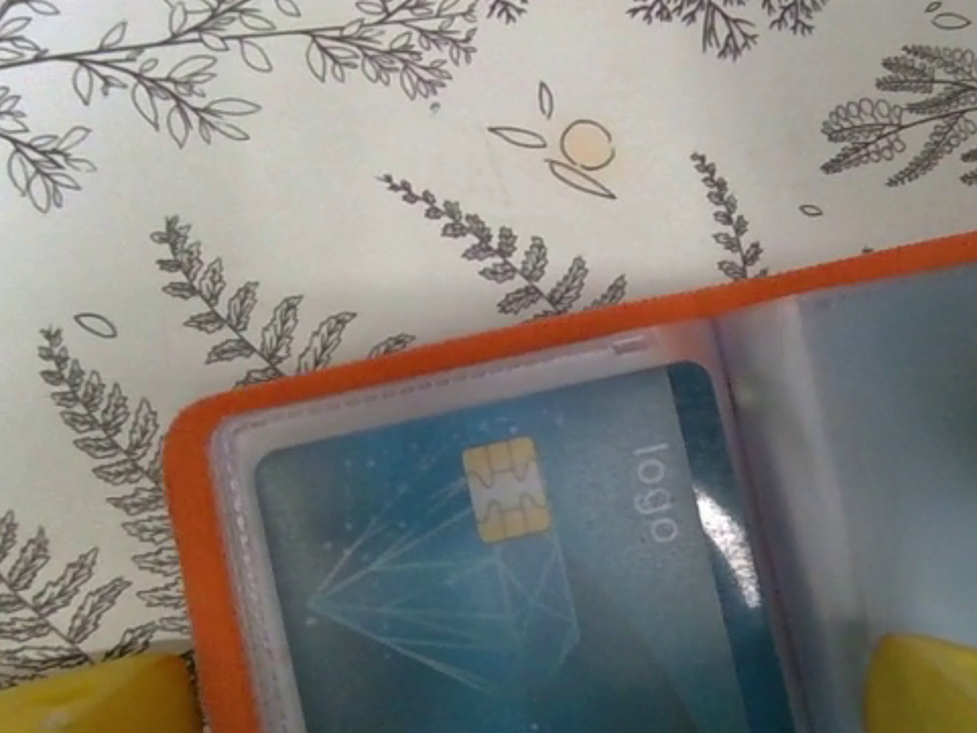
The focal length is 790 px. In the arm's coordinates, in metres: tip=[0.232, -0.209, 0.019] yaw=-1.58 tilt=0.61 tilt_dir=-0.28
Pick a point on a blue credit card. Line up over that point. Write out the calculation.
Blue credit card: pixel (529, 624)
Where the gripper would land: (525, 682)
Offset right in the picture ≈ 0.000 m
Offset up in the picture ≈ 0.008 m
Picture right, in the arm's axes = (cos(yaw), sin(yaw)) = (cos(-1.58), sin(-1.58)) = (-0.009, -1.000)
Picture up, in the arm's axes = (-sin(yaw), cos(yaw)) = (1.000, -0.009)
Move = offset right × picture right + offset up × picture up = 0.000 × (-0.009, -1.000) + 0.008 × (1.000, -0.009) = (0.008, 0.000) m
Goal = tip + move = (0.232, -0.209) + (0.008, 0.000) = (0.240, -0.209) m
Length of the move = √(0.008² + 0.000²) = 0.008 m
Lined up before moving (within 0.02 m)? 0.008 < 0.02, so yes
